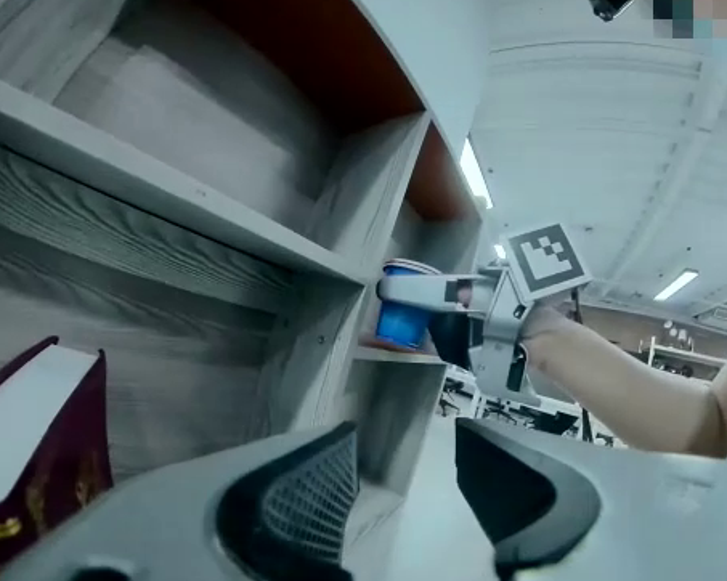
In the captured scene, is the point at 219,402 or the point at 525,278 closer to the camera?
the point at 525,278

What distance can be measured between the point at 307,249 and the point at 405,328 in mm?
127

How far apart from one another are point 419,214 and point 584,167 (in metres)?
2.469

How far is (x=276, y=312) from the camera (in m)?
0.282

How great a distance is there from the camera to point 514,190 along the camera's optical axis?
7.836 feet

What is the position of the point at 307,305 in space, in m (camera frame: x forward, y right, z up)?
(0.258, -0.060, -0.016)

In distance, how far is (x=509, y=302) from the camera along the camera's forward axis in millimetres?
169

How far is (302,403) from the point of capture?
0.733ft

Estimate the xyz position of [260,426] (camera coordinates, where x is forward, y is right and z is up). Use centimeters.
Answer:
(26.0, -12.7, -15.9)

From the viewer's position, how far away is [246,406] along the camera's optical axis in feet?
0.889

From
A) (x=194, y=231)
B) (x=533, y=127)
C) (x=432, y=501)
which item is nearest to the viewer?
(x=194, y=231)

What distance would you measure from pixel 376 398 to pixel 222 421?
29.2 cm

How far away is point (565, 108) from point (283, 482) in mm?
2443

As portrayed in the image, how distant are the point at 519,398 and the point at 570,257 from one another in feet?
0.440

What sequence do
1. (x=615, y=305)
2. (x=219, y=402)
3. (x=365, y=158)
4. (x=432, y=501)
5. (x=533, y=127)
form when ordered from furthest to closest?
(x=615, y=305) > (x=533, y=127) > (x=432, y=501) > (x=365, y=158) > (x=219, y=402)

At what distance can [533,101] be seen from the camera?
4.427 ft

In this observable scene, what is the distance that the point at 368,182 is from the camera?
259 mm

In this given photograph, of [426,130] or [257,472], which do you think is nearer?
[257,472]

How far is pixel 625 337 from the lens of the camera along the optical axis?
10.795ft

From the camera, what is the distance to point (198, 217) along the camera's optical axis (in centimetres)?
14.7

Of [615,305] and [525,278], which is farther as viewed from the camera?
[615,305]

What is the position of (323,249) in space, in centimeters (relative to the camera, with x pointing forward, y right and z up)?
(17.9, -3.0, 3.0)

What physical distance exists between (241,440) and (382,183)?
1.141 feet
